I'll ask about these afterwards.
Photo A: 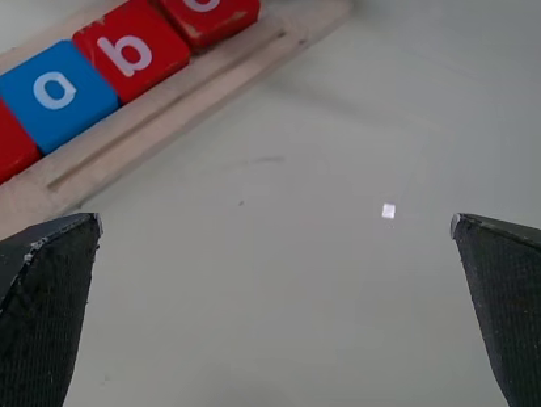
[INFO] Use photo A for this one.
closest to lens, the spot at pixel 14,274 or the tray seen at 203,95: the spot at pixel 14,274
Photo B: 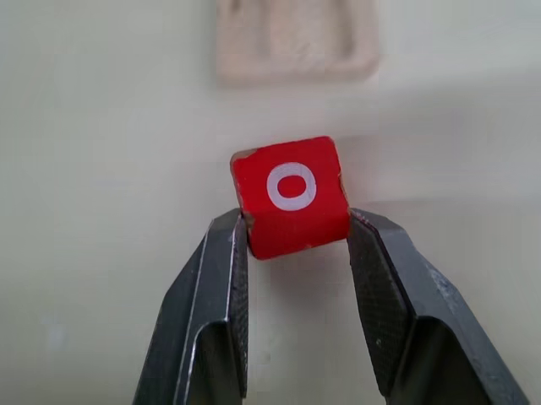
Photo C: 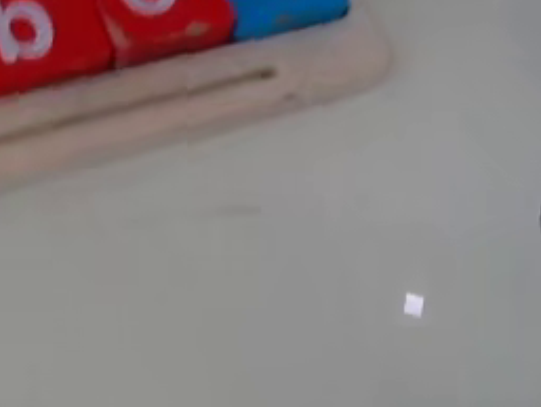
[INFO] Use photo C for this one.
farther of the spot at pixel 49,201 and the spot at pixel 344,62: the spot at pixel 344,62
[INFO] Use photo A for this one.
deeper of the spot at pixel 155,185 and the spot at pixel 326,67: the spot at pixel 326,67
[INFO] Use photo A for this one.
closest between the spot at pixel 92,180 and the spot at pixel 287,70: the spot at pixel 92,180
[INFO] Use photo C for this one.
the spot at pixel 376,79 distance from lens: 21 centimeters
